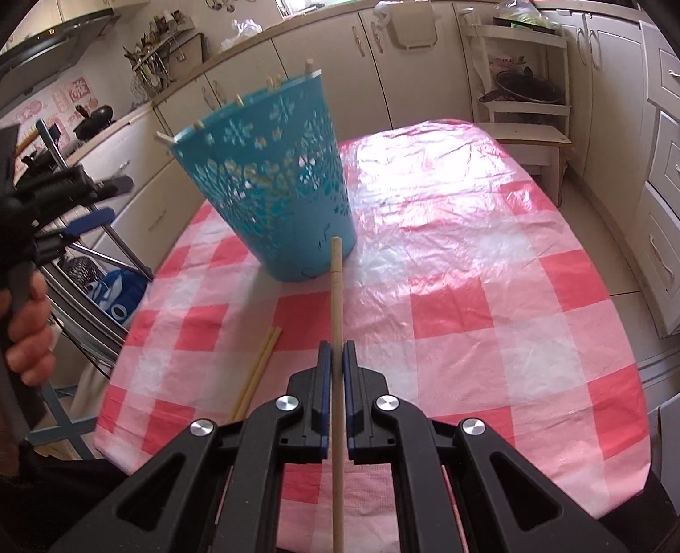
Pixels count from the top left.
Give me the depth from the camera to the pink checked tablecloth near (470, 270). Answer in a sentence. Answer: The pink checked tablecloth near (470, 270) has a depth from the camera of 7.8 inches.
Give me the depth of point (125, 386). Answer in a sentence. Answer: Point (125, 386) has a depth from the camera of 8.4 inches.
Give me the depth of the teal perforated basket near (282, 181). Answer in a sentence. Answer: The teal perforated basket near (282, 181) has a depth from the camera of 6.8 inches.
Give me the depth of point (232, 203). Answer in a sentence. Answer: Point (232, 203) has a depth from the camera of 7.1 inches.
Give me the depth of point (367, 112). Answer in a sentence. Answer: Point (367, 112) has a depth from the camera of 40.6 inches.
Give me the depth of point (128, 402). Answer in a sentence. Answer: Point (128, 402) has a depth from the camera of 7.8 inches.
